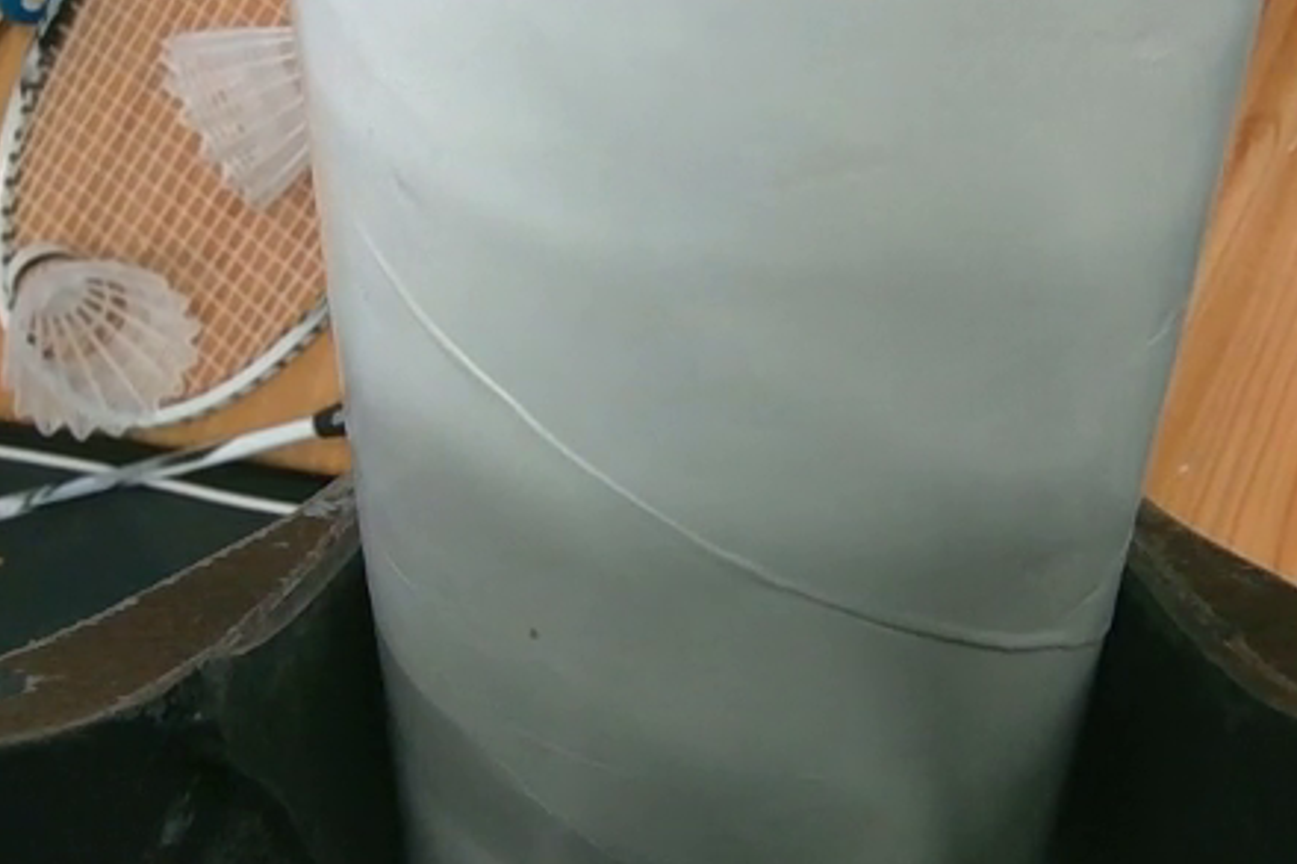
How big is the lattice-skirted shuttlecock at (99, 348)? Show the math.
Physical size ≈ 6.2 cm
Opposite edges: (90, 432), (109, 260)
Size in pixels = sqrt((109 - 90)^2 + (432 - 260)^2) = 173 px
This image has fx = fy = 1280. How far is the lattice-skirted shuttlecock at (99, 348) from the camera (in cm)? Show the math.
Depth = focal length * physical size / size in pixels = 1280 * 6.2 / 173 = 45.9 cm
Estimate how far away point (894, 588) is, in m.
0.081
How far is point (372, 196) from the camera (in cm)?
7.7
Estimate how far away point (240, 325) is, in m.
0.452
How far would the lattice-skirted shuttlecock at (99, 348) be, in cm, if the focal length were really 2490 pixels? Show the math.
Depth = focal length * physical size / size in pixels = 2490 * 6.2 / 173 = 89.2 cm
